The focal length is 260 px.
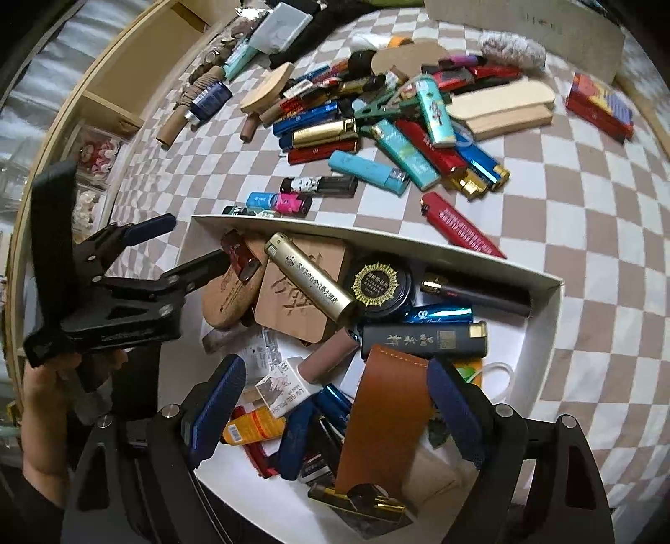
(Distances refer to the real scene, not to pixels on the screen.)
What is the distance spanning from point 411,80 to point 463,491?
339 mm

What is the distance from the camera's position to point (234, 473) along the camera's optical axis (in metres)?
0.22

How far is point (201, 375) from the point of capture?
0.26 m

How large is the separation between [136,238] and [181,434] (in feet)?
0.66

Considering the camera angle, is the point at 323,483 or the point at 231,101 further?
the point at 231,101

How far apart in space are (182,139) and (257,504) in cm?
58.2

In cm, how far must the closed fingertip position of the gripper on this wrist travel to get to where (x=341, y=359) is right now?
3.3

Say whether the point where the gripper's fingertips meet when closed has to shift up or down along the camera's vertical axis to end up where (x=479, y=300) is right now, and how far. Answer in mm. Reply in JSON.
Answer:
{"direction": "up", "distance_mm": 29}

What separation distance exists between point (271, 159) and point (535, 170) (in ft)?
0.90

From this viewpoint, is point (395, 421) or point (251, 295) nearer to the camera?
point (395, 421)

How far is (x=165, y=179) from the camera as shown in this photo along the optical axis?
35.2 centimetres

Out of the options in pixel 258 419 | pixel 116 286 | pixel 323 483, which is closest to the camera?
pixel 116 286

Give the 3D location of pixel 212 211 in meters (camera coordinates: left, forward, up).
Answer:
(0.156, 0.287, 0.095)

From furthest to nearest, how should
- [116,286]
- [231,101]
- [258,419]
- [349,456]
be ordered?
1. [231,101]
2. [258,419]
3. [349,456]
4. [116,286]

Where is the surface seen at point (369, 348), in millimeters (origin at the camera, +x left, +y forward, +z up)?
(-20, 153, -36)

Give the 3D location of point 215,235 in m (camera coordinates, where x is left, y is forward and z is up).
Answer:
(0.134, 0.259, 0.058)

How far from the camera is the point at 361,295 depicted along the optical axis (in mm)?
166

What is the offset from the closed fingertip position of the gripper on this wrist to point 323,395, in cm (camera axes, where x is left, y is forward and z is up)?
(1.1, 3.8, -3.7)

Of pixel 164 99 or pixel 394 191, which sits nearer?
pixel 394 191

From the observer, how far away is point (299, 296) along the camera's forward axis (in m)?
0.18

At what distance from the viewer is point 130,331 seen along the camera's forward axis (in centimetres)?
10.1

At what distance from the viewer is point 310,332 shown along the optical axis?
171mm

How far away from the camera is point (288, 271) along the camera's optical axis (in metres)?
0.18

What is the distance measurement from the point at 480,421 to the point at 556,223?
6.70 inches

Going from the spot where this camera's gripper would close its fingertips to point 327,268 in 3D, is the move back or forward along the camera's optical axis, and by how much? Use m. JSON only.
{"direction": "forward", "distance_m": 0.045}

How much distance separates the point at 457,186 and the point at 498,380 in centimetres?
14.8

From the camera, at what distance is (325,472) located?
0.16 meters
